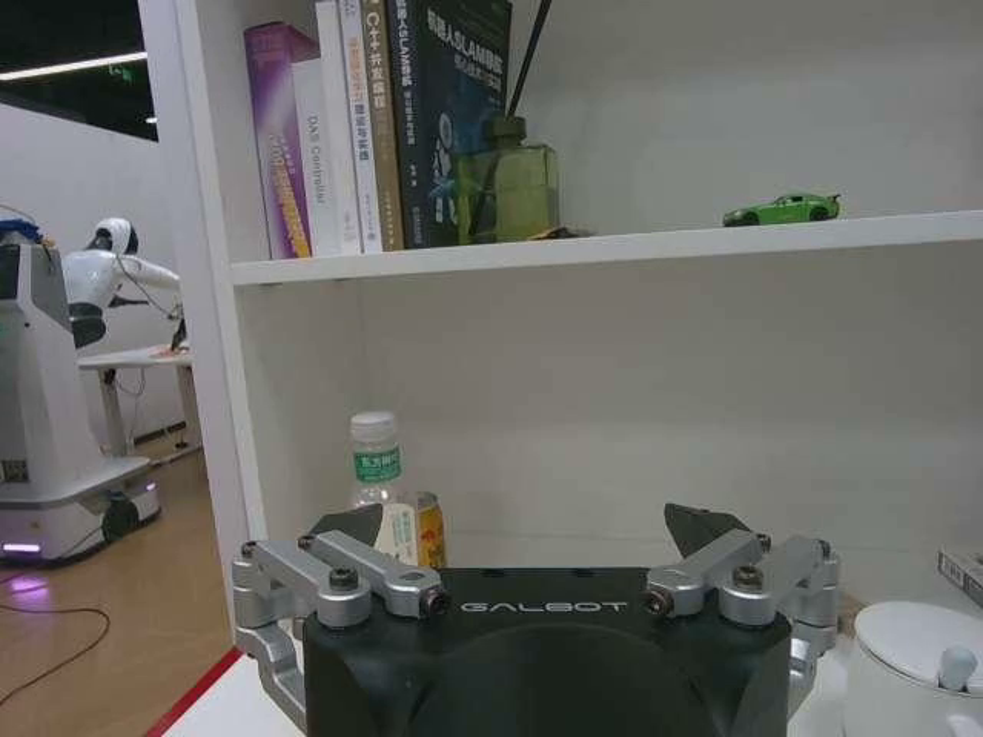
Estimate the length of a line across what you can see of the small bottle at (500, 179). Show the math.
Physical size ~ 9.3 cm
Opposite edges: (458, 181), (558, 177)
Apparent size = sqrt((558 - 458)**2 + (181 - 177)**2) = 100 px
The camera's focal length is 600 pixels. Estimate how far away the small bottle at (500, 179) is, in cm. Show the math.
Depth = focal length * physical size / apparent size = 600 * 9.3 / 100 = 55.8 cm
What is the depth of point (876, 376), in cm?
62.6
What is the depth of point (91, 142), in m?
4.02
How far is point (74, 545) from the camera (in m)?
2.45
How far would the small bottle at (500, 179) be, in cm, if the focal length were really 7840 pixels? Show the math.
Depth = focal length * physical size / apparent size = 7840 * 9.3 / 100 = 729.1 cm
